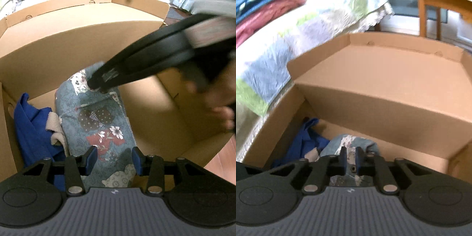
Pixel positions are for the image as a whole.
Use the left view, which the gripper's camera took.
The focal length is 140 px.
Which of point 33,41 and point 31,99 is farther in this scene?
point 31,99

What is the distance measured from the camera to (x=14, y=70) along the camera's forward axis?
14.4 cm

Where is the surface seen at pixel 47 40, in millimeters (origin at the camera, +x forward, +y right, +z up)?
(140, -93, 103)

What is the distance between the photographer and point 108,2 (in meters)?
0.278

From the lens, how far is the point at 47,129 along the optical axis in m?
0.156

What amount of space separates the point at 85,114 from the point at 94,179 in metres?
0.080

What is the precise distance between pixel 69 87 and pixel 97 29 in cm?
9.4

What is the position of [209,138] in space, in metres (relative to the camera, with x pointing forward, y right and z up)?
(0.196, 0.160, -0.036)

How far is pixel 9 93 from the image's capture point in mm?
166

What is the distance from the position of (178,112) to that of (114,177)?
0.188 m

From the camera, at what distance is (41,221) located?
35mm

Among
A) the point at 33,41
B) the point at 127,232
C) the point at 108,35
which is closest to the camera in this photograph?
the point at 127,232

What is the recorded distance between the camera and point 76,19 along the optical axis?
16.9 cm

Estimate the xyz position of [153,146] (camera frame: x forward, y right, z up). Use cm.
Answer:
(22.1, 6.0, -4.7)

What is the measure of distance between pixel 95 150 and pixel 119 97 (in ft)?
0.309

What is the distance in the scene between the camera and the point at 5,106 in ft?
0.482

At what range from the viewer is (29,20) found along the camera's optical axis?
0.198 metres

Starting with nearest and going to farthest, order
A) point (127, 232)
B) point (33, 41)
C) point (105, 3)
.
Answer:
1. point (127, 232)
2. point (33, 41)
3. point (105, 3)

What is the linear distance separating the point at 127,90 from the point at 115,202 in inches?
8.79

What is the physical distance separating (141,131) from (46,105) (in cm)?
17.0

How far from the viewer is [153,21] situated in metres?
0.187

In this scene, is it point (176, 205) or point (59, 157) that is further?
point (59, 157)

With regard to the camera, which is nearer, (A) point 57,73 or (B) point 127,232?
(B) point 127,232
